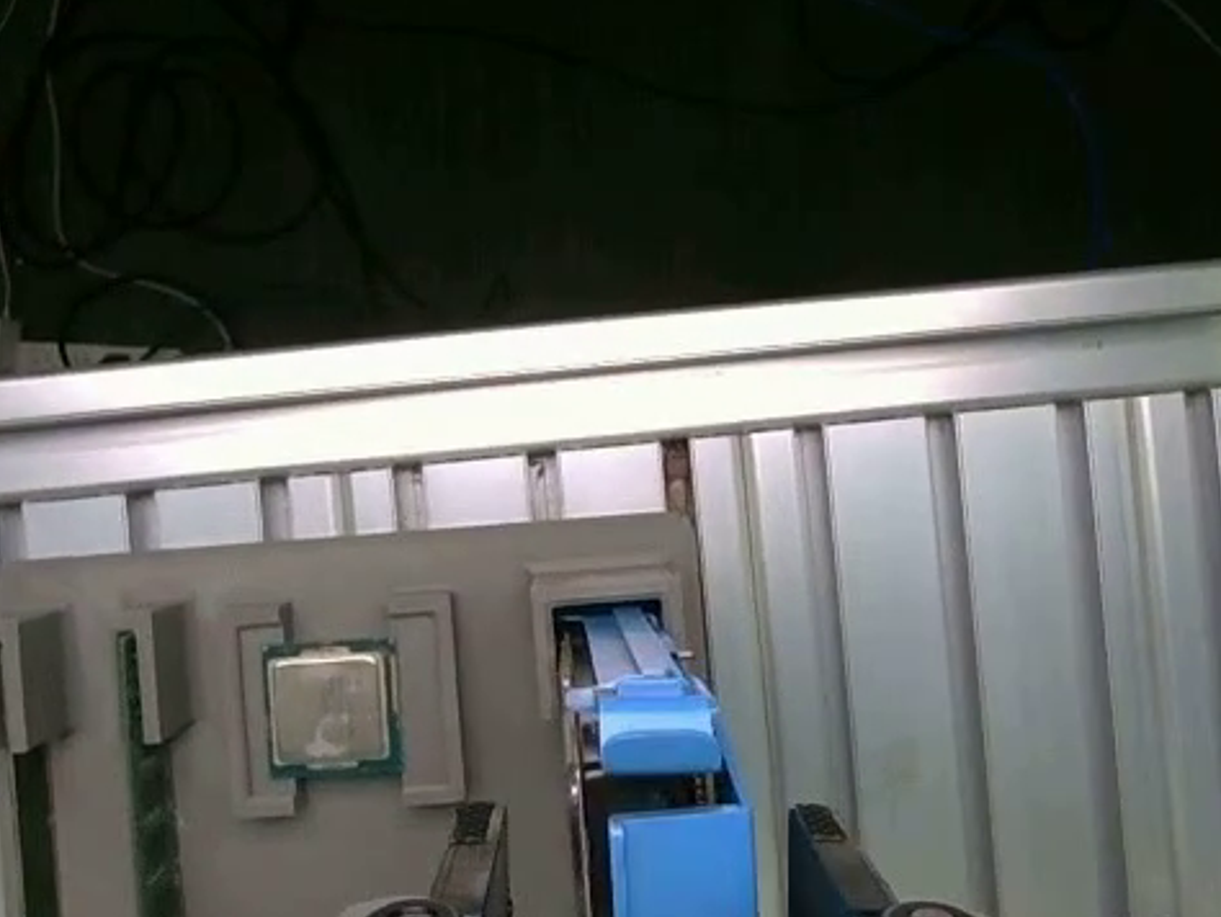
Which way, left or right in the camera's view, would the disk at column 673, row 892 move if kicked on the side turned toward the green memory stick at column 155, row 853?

Right.

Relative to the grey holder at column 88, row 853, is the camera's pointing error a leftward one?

No.

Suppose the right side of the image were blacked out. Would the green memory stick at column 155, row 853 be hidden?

No.

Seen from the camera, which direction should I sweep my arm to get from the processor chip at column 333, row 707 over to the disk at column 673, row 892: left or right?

Right.

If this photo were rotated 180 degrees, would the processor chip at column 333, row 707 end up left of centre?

No.

